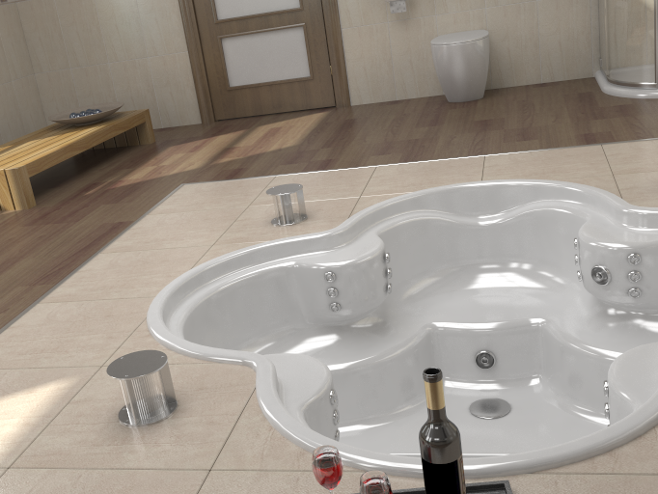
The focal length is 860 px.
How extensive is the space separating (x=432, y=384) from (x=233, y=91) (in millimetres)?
4734

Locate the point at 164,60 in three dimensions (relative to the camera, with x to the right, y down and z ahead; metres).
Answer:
(-1.14, -1.29, 5.90)

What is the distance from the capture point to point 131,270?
10.3 feet

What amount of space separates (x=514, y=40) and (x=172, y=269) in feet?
10.5

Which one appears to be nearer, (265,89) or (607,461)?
(607,461)

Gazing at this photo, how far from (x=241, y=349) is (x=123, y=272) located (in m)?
0.53

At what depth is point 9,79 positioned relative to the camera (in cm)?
580

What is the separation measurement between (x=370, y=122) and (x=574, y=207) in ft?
6.83

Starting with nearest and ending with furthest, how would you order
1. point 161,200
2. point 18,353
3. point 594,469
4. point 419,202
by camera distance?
1. point 594,469
2. point 18,353
3. point 419,202
4. point 161,200

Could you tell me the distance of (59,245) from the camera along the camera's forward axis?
361 cm

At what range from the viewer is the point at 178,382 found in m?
2.22

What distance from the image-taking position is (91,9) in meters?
5.87

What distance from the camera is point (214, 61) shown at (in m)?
5.85

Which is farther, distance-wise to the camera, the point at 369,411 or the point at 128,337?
the point at 369,411

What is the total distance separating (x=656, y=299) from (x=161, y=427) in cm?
174

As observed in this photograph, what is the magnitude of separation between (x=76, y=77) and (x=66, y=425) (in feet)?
14.7

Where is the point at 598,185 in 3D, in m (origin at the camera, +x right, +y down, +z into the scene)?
(1.01, -0.23, 3.31)

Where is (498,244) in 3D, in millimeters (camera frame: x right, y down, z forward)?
(681, -9, 3513)

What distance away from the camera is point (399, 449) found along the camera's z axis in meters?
2.94

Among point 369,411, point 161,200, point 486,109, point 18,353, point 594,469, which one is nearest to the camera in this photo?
point 594,469

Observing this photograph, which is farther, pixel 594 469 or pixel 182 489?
pixel 182 489

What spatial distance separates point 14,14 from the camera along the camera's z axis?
5.93 m

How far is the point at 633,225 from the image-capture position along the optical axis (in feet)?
9.71
